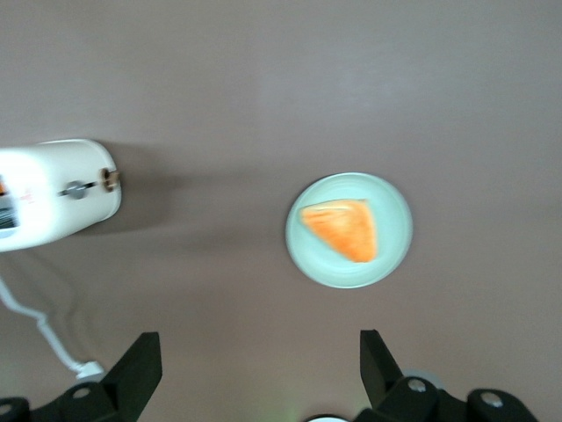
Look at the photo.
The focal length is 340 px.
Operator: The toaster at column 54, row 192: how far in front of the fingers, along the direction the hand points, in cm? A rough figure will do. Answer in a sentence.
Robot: In the pointing direction, the distance still to close between the jaws and the toaster at column 54, row 192 is 27 centimetres.
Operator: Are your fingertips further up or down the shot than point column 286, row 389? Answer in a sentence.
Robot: In the shot, the fingertips appear further up.
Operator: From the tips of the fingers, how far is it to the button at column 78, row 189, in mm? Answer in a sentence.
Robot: The distance separating the button at column 78, row 189 from the fingertips is 383 millimetres.
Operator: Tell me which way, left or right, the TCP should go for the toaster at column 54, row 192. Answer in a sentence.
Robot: With respect to the fingers, the toaster at column 54, row 192 is located on the left.
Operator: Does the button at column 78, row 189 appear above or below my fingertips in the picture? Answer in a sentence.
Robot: The button at column 78, row 189 appears above the fingertips in the picture.
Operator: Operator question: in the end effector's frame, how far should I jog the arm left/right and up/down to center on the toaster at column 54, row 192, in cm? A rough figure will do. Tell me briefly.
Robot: You'd move 28 centimetres to the left and 4 centimetres up.
